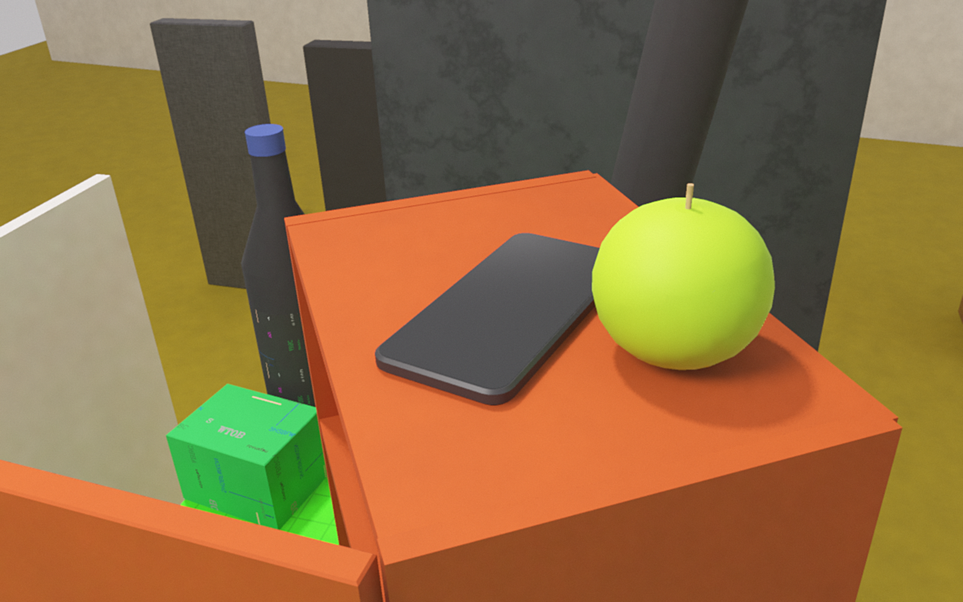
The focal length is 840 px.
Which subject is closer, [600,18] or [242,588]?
[242,588]

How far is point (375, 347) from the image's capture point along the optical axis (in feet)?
1.27

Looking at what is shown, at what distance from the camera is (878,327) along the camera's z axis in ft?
7.63

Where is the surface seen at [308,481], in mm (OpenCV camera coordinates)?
(-151, 158, 734)

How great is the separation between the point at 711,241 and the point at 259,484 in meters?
0.48

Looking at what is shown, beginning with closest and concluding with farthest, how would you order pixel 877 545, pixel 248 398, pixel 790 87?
1. pixel 248 398
2. pixel 790 87
3. pixel 877 545

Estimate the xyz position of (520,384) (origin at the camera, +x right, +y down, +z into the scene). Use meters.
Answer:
(0.016, 0.035, 0.350)

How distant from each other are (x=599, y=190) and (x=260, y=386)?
179.8cm

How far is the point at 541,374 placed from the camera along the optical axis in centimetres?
36.3

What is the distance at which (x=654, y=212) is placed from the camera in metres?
0.34

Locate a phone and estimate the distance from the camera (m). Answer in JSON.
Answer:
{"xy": [496, 320], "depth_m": 0.387}

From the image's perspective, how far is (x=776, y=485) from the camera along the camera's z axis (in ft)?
1.04

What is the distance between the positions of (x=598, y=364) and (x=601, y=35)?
0.67 metres

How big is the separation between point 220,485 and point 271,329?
0.453 feet

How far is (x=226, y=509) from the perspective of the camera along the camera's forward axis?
0.72 metres

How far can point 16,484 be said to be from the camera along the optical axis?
31.4 cm

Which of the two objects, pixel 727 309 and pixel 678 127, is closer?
pixel 727 309

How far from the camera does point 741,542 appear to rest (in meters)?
0.33
